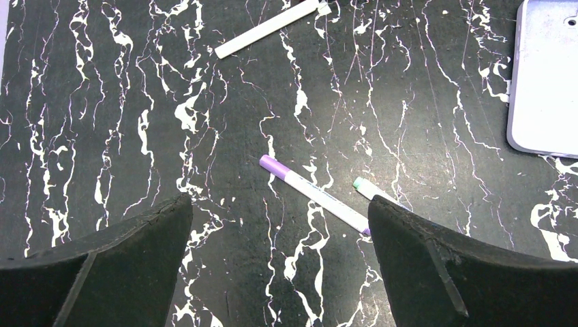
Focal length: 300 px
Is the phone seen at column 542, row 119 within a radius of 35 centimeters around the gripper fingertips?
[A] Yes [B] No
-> [A] Yes
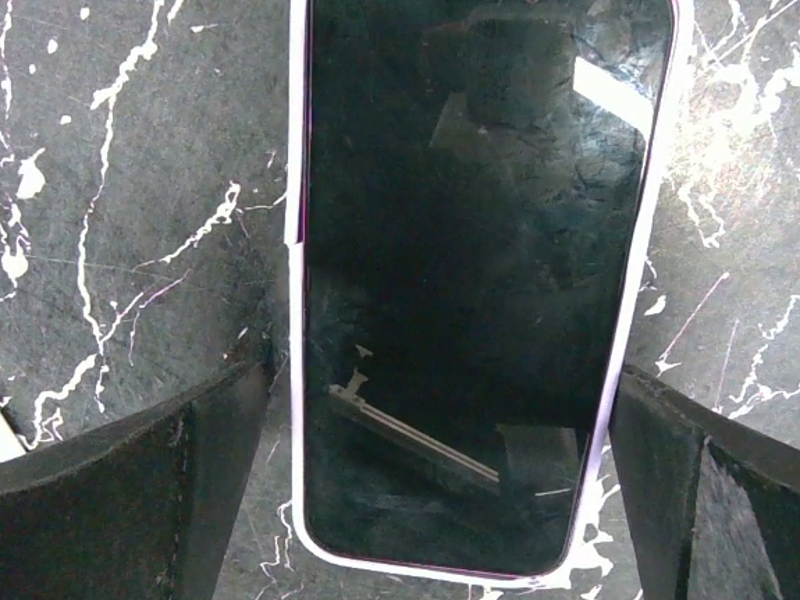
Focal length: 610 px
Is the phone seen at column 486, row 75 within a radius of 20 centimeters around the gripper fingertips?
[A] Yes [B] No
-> [A] Yes
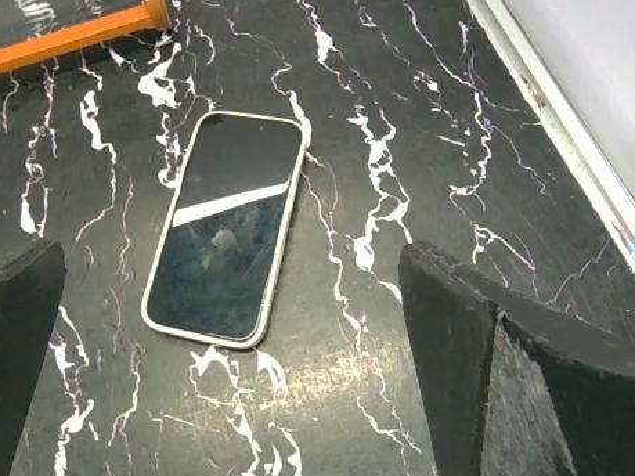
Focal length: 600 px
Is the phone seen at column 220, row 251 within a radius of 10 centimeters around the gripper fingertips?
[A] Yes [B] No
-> [B] No
